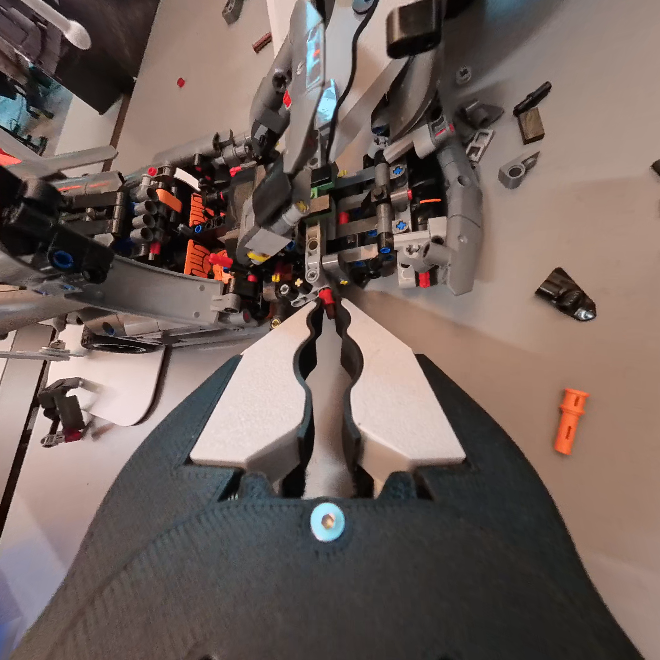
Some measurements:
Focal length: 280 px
Could you tell me how far apart the surface at <369, 125> and the surface at <633, 152> really are? Roughly is fine.
13cm
Could you tell me how far apart the surface at <605, 419> and the surface at <355, 245> really are? Roughly is fine.
13cm
Could you tell me how far apart the surface at <378, 360> and the surface at <239, 87> really are? Roughly is fine.
28cm
Guess how far the surface at <355, 245> is from the lens. Roughly is fine.
14cm
For this image, determine the depth of the surface at <378, 360>. Roughly is fine.
9cm
I need to know if the surface at <239, 87> is closer than 10cm to the camera.
no
camera to the surface at <633, 152> distance pls
Roughly is fine.
12cm
